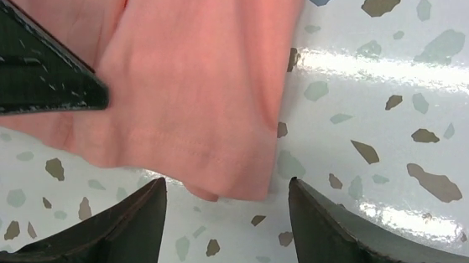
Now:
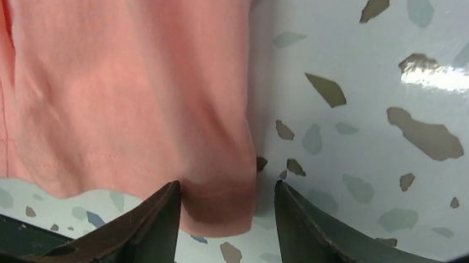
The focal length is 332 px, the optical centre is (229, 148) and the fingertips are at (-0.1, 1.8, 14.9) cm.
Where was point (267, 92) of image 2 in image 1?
[324, 153]
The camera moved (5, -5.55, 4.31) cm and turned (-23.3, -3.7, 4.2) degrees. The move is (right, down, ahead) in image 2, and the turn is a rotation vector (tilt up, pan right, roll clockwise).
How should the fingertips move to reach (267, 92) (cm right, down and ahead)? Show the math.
Same point in image 1: (324, 153)
Lens distortion: small
Without the rotation = (324, 153) rotated by (23.3, 3.7, -4.2) degrees = (352, 0)
Shift in y = 0 - 92 = -92 px
Pixels from centre = 0 - 148 = -148 px
Depth = (focal length * move down - pixels from centre * move ahead) / shift = (332 * (-5.55) - (-148) * 4.31) / (-92) = (-1842.6 - (-637.88)) / (-92) = -1204.72 / (-92) = 13.1 cm
Right of the camera = (x - centre x) * depth / focal length = (267 - 229) * 13.1 / 332 = 1.5 cm
Down from the camera = (y - centre y) * depth / focal length = (92 - 148) * 13.1 / 332 = -2.2 cm
From the fingertips = (right, down, depth) - fingertips = (1.5, -2.2, 13.1) - (-0.1, 1.8, 14.9) = (1.6, -4.0, -1.8) cm
Between the fingers? no
